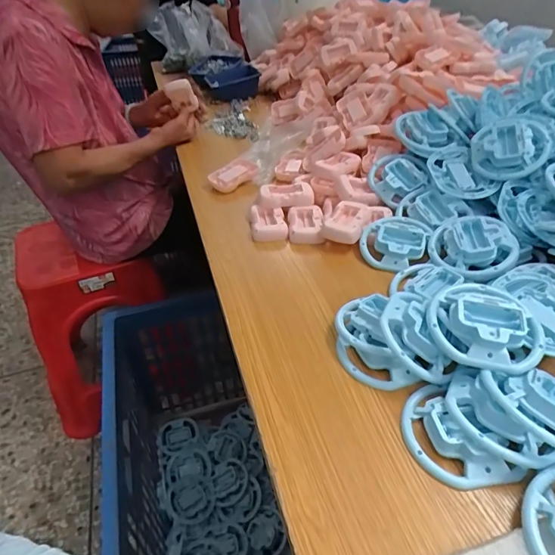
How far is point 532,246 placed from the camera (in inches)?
22.02

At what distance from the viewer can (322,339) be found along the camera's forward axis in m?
0.48

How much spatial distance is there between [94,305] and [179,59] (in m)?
0.87

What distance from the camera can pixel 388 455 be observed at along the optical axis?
369mm

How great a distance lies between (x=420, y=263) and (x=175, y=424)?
0.83 metres

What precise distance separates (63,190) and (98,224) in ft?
0.35

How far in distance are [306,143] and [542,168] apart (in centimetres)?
42.7

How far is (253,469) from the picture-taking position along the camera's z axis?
1.01m

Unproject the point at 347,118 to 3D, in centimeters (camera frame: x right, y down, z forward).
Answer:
(12.7, -29.0, 79.0)

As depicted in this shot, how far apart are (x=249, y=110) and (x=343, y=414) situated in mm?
904

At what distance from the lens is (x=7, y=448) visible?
114.4cm

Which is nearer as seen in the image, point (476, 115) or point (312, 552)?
point (312, 552)

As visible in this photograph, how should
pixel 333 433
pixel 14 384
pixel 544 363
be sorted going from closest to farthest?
pixel 333 433 → pixel 544 363 → pixel 14 384

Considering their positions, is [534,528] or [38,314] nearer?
[534,528]

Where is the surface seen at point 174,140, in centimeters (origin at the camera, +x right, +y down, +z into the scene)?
(-22.0, -29.2, 92.5)

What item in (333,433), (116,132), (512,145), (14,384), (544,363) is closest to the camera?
(333,433)

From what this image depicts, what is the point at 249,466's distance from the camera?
1013 millimetres

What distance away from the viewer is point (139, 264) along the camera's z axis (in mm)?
1011

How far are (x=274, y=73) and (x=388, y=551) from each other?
1108 millimetres

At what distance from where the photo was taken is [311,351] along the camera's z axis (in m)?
0.46

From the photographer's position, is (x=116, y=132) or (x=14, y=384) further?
(x=14, y=384)

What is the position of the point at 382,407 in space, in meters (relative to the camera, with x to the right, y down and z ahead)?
(0.098, 0.122, 0.407)

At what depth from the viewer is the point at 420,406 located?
0.40 meters
